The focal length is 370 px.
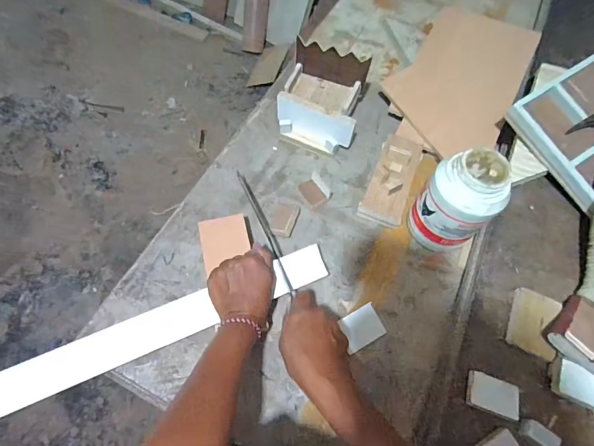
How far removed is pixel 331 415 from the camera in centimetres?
33.8

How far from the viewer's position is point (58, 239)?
4.862 feet

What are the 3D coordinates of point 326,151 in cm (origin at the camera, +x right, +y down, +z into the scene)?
(5.1, -12.3, 63.0)

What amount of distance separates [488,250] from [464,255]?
0.046 m

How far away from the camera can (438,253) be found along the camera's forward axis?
56.7 cm

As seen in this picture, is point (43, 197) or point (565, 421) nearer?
point (565, 421)

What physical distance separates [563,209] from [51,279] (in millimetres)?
1592

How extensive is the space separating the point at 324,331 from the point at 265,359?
12.8 centimetres

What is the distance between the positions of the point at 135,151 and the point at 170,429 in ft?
5.397

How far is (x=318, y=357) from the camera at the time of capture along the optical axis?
1.218ft

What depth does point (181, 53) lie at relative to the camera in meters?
2.060

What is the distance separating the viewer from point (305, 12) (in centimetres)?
206.0

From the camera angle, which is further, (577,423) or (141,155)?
(141,155)

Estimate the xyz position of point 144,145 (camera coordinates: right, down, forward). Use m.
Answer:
(-0.720, -0.364, 1.726)

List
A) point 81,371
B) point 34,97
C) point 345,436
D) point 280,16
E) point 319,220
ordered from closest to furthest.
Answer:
point 345,436 → point 81,371 → point 319,220 → point 34,97 → point 280,16

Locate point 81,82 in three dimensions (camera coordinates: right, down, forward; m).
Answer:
(-1.137, -0.741, 1.934)

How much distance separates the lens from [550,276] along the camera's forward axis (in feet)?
1.660

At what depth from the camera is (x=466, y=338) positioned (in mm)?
458

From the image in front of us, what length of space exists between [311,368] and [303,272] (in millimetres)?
154

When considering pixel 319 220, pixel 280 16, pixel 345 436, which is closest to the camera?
pixel 345 436

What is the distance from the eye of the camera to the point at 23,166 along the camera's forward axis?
5.393 ft

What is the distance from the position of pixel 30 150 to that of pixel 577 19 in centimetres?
209.0
